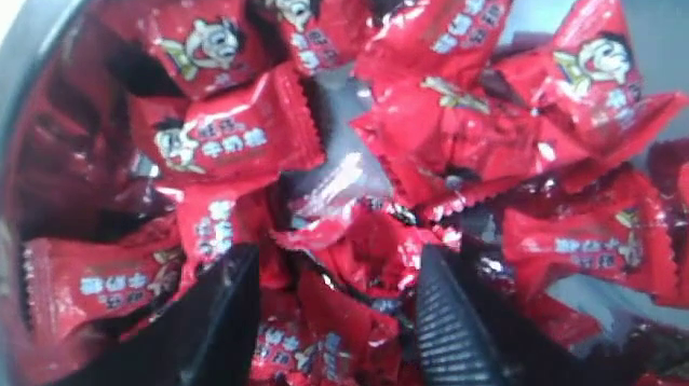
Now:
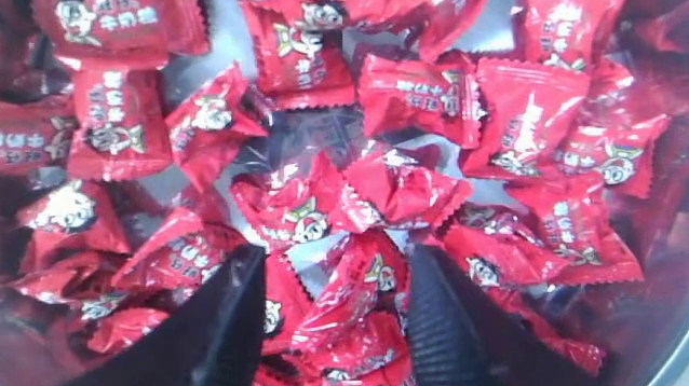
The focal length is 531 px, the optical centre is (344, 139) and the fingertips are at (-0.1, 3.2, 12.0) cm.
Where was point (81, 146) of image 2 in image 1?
[190, 281]
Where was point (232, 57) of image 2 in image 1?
[351, 167]
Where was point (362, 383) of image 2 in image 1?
out of view
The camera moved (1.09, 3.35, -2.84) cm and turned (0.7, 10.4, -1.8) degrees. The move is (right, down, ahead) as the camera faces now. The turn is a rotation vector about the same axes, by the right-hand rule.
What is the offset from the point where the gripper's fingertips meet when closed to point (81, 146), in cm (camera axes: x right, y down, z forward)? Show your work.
Match in image 1: (190, 281)
Lens distortion: small
With the camera's turn undone = (190, 281) rotated by (-0.7, -10.4, 1.8) degrees = (73, 292)
Disparity in y = 292 - 146 = 146 px
Pixels from centre = 292 - 139 = 153 px
Depth = (focal length * move down - pixels from centre * move ahead) / disparity = (531 * 3.35 - 153 * (-2.84)) / 146 = (1778.85 - (-434.52)) / 146 = 2213.37 / 146 = 15.2 cm
Right of the camera = (x - centre x) * depth / focal length = (81 - 344) * 15.2 / 531 = -7.5 cm
Down from the camera = (y - centre y) * depth / focal length = (146 - 139) * 15.2 / 531 = 0.2 cm
From the fingertips = (right, down, depth) - fingertips = (-7.5, 0.2, 15.2) - (-0.1, 3.2, 12.0) = (-7.4, -3.0, 3.2) cm
Between the fingers? no
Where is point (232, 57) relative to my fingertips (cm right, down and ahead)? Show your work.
Match in image 1: (351, 167)
Lens distortion: small
With the camera's turn undone = (351, 167) rotated by (-0.7, -10.4, 1.8) degrees = (253, 173)
Disparity in y = 173 - 57 = 116 px
Pixels from centre = 173 - 139 = 34 px
Depth = (focal length * move down - pixels from centre * move ahead) / disparity = (531 * 3.35 - 34 * (-2.84)) / 116 = (1778.85 - (-96.56)) / 116 = 1875.41 / 116 = 16.2 cm
Right of the camera = (x - centre x) * depth / focal length = (232 - 344) * 16.2 / 531 = -3.4 cm
Down from the camera = (y - centre y) * depth / focal length = (57 - 139) * 16.2 / 531 = -2.5 cm
From the fingertips = (right, down, depth) - fingertips = (-3.4, -2.5, 16.2) - (-0.1, 3.2, 12.0) = (-3.3, -5.7, 4.2) cm
Between the fingers? no
